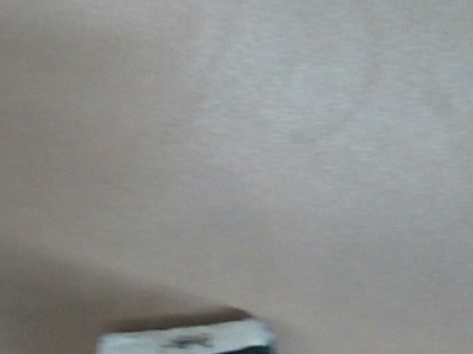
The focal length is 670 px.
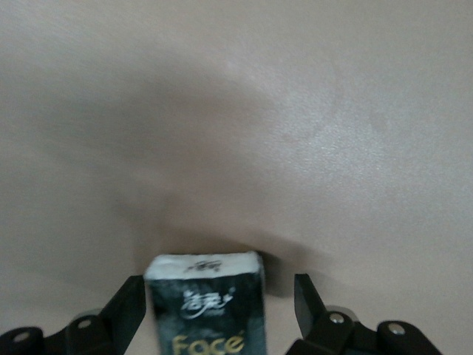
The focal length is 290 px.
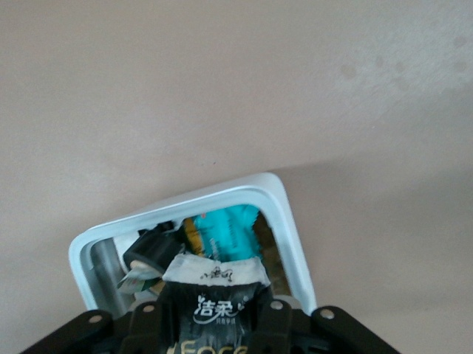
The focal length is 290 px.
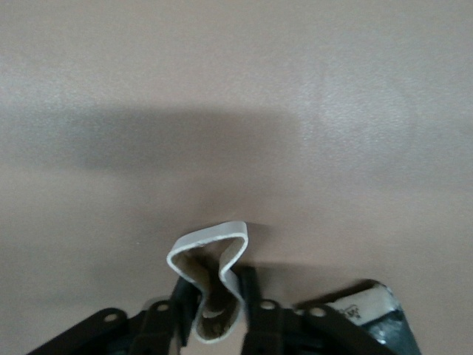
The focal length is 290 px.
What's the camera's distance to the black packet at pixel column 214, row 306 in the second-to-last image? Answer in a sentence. The black packet at pixel column 214, row 306 in the second-to-last image sits 4.8 in from the camera.
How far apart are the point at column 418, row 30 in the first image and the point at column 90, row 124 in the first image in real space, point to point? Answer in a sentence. The 3D distance between the point at column 418, row 30 in the first image and the point at column 90, row 124 in the first image comes to 4.0 in.
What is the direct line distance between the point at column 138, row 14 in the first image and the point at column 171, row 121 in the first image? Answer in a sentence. The estimated distance from the point at column 171, row 121 in the first image to the point at column 138, row 14 in the first image is 1.3 in.
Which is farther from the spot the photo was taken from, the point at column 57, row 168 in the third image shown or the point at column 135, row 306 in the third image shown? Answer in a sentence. Of the point at column 57, row 168 in the third image shown and the point at column 135, row 306 in the third image shown, the one sitting further away is the point at column 57, row 168 in the third image shown.
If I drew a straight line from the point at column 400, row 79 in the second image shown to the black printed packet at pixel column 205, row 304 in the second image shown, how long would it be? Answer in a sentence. In the real scene, the point at column 400, row 79 in the second image shown and the black printed packet at pixel column 205, row 304 in the second image shown are separated by 5.3 in, point to point.
